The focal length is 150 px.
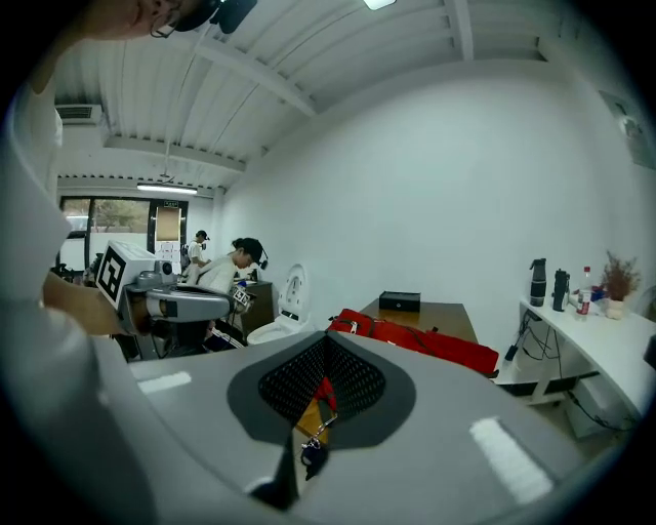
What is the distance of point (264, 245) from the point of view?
2048 mm

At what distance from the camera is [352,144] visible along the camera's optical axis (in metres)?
1.181

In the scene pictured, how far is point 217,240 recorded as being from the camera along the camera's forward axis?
339.7 cm

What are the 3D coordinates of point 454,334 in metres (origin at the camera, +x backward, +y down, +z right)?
(-0.491, 0.306, 0.510)

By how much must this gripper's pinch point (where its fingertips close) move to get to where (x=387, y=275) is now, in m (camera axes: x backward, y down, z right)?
(-0.967, 0.060, 0.432)

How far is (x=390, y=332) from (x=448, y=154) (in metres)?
1.160

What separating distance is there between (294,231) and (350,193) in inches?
29.01

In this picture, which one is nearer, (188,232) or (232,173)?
(232,173)

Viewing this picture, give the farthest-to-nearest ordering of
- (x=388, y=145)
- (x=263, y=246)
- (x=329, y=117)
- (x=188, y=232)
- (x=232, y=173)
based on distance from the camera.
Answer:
(x=188, y=232) > (x=232, y=173) > (x=263, y=246) > (x=329, y=117) > (x=388, y=145)

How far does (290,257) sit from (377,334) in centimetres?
145.4

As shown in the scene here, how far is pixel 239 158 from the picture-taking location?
2327 mm

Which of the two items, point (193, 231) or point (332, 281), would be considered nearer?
point (332, 281)

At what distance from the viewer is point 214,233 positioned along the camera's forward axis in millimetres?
3340

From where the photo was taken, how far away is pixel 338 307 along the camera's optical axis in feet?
4.387

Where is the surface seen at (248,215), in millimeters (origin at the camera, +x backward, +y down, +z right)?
(-2368, -733, -1344)

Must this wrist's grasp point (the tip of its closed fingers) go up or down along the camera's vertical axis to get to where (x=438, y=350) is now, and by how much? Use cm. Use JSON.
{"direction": "down", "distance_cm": 21.3}

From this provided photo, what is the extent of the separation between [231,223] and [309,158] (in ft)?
7.683

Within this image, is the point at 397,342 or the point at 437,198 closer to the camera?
the point at 397,342

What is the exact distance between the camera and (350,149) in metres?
1.197

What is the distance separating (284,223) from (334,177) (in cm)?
79.6

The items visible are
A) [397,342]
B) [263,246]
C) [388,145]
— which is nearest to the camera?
[397,342]

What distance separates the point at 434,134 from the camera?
0.790 m

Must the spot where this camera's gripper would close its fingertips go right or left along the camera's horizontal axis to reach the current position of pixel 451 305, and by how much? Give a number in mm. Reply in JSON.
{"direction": "right", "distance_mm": 761}

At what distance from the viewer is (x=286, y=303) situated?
5.009 ft

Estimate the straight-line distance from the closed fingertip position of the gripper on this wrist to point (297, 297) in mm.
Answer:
1381

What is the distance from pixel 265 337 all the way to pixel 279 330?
17.3 centimetres

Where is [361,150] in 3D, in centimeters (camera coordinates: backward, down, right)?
(-113.6, -92.5, 27.2)
